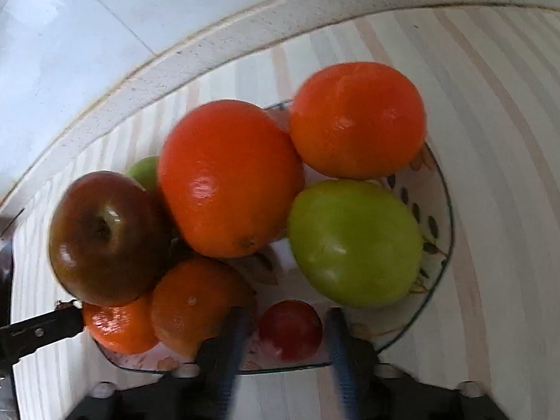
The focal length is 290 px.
### A mislabeled point sits on the dark apple at pixel 107,238 although it was supposed to mark the small red fruit at pixel 291,329. Is the mistake an offset to the left or right?
[1] right [2] left
[2]

### If the green fruit at pixel 353,242 tows the dark apple at pixel 107,238 behind it, which way is the pair heading in the image, right or left?
[1] left [2] right
[2]

### In a left-right mirrored copy of this photo, which side shows the bowl at pixel 440,271, left or right?
[1] left [2] right
[1]

### When carrying the green fruit at pixel 353,242 past obstacles, does the arm need more clearance than with the small red fruit at pixel 291,329?
[1] no [2] yes
[2]

